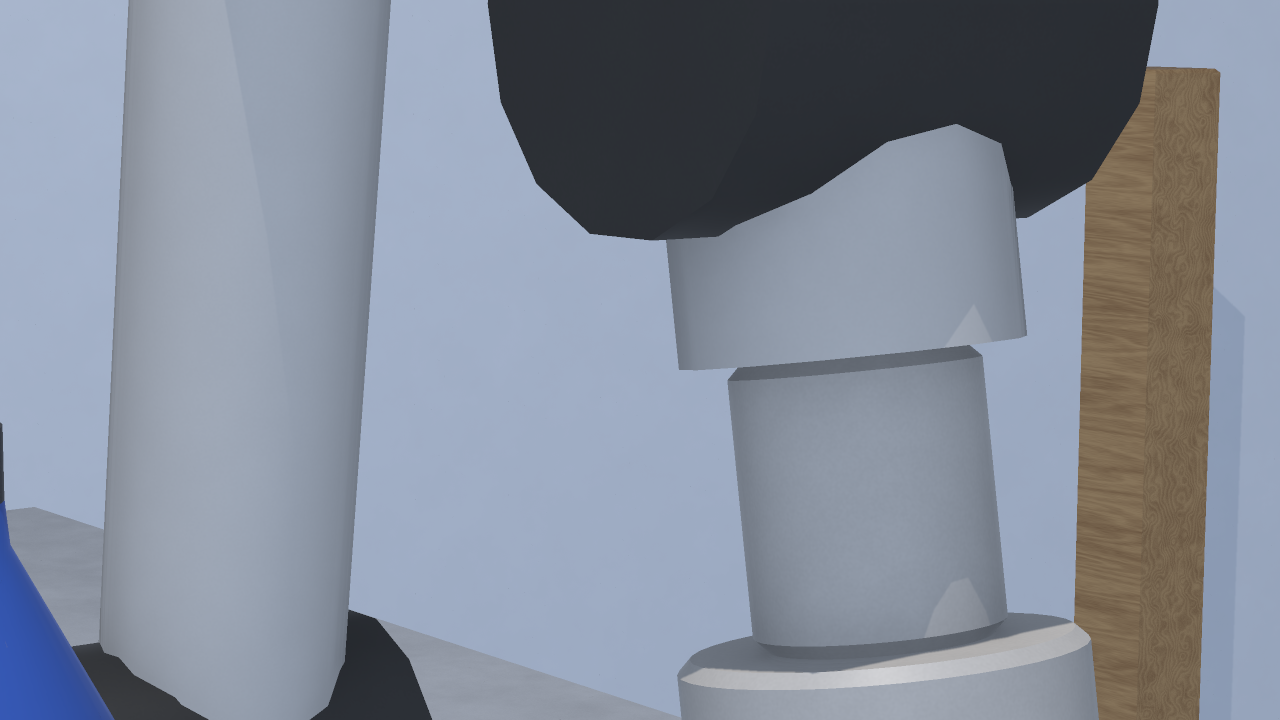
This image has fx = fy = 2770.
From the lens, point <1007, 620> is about 568 mm away.
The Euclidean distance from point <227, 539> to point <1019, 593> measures 2461 mm.
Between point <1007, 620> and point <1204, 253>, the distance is 2291 mm.
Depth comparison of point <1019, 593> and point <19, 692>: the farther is point <1019, 593>.
